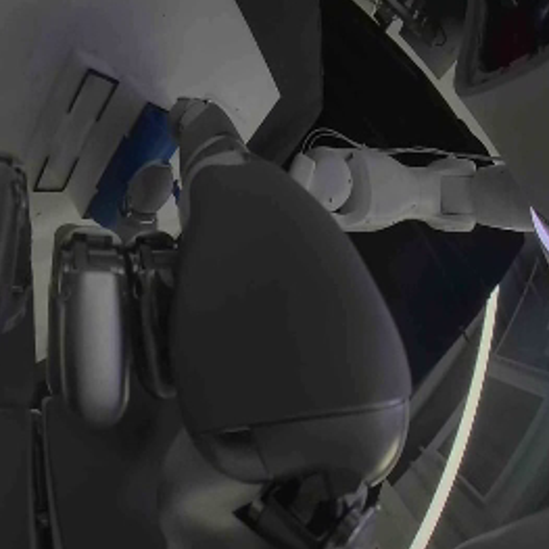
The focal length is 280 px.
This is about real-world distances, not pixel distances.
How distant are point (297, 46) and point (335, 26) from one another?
1.15 metres

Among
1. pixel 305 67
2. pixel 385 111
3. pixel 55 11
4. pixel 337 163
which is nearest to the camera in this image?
pixel 55 11

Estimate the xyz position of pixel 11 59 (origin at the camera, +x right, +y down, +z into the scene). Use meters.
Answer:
(-0.088, -0.057, 0.054)

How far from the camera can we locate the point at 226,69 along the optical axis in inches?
7.28

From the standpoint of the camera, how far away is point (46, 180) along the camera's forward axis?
0.315ft

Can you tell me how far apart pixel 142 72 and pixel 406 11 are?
1555 millimetres

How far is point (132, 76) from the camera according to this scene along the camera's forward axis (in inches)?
4.43

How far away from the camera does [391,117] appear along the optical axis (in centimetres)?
115.3

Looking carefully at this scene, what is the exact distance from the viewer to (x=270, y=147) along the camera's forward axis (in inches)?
18.10

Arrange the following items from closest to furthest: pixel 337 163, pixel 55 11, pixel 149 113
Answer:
pixel 55 11 → pixel 149 113 → pixel 337 163

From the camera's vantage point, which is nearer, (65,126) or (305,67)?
(65,126)

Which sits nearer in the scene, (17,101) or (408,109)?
(17,101)

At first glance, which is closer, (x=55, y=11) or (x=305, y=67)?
(x=55, y=11)

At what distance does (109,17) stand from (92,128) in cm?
4.2

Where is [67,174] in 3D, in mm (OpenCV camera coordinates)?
(-98, -36, 106)

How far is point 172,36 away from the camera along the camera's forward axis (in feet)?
0.38

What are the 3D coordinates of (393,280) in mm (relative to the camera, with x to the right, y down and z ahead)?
(527, 37, 1241)

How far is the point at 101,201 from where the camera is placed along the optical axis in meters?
0.13

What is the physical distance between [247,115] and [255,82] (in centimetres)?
4.1

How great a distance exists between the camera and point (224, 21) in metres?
0.14

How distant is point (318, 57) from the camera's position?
357mm

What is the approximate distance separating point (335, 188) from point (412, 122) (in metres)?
1.00

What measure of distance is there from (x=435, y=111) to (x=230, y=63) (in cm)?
132.0
